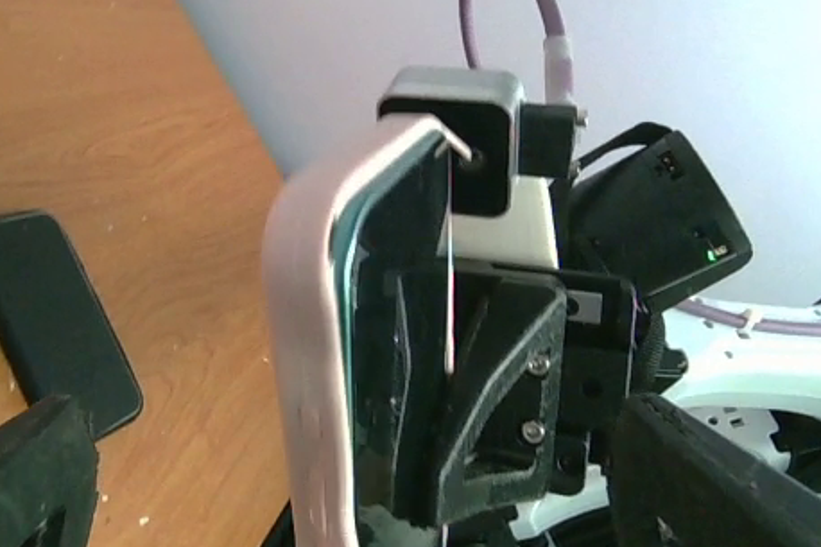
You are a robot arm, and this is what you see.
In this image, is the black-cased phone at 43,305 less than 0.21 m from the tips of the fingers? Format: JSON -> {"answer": false}
